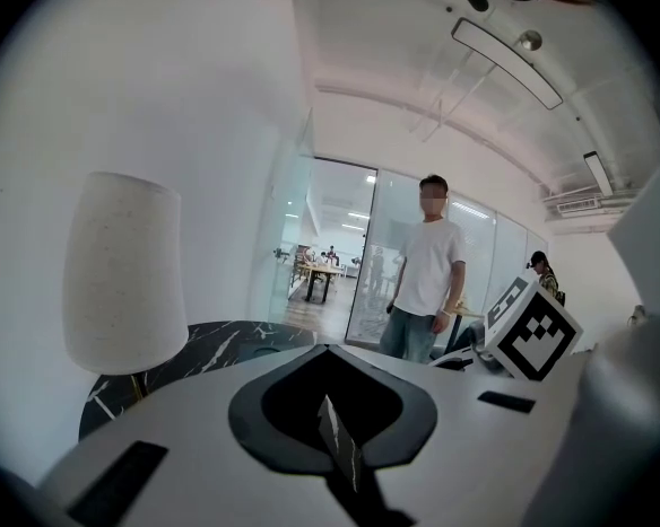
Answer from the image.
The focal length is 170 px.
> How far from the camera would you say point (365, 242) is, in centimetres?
around 213.3 cm
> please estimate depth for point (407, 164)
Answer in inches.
around 80.1 in
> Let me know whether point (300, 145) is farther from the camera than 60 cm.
yes
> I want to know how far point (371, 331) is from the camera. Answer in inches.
around 88.6 in
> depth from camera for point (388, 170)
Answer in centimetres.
around 203.8 cm
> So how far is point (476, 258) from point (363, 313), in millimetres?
around 1949 mm
